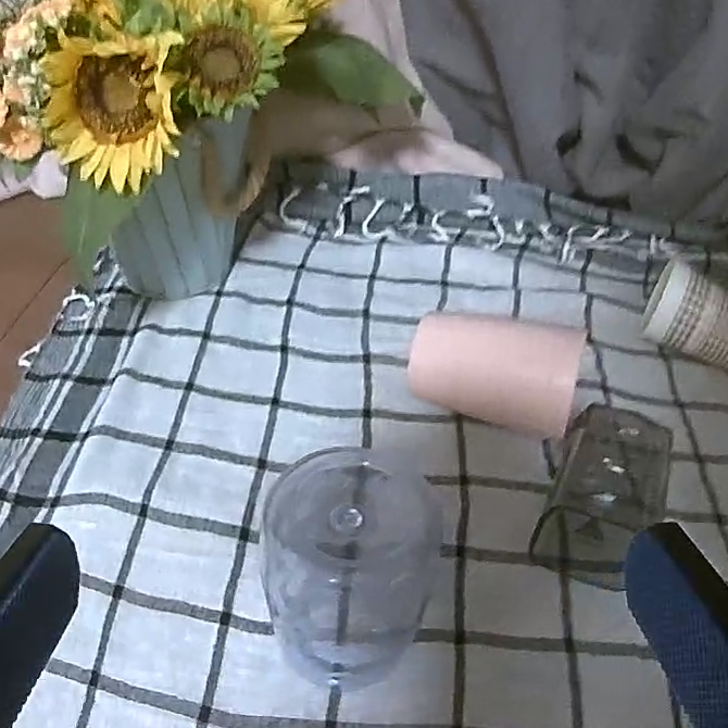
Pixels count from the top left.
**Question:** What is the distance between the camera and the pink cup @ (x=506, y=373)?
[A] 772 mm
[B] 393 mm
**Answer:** B

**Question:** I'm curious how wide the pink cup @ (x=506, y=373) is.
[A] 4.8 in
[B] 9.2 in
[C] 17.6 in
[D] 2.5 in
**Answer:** D

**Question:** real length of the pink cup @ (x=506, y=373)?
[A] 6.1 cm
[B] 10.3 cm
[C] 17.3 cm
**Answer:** B

